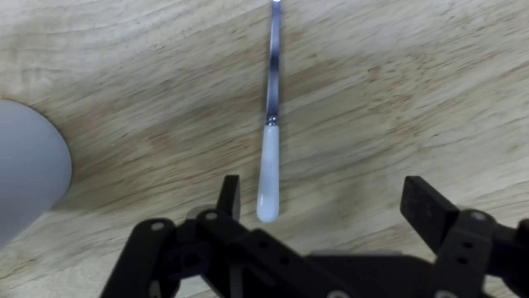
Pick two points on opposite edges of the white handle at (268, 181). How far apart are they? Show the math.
True size ≈ 5.9 cm
Opposite edges: (267, 222), (270, 126)
Apparent size = sqrt((270 - 267)^2 + (222 - 126)^2) = 96 px
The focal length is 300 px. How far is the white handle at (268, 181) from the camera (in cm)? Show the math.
Distance from the camera = focal length * true size / apparent size = 300 * 5.9 / 96 = 18.4 cm
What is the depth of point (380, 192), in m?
0.19
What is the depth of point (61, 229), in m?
0.19
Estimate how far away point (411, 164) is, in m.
0.18
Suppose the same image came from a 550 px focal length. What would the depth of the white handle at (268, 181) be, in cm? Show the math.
Distance from the camera = focal length * true size / apparent size = 550 * 5.9 / 96 = 33.8 cm
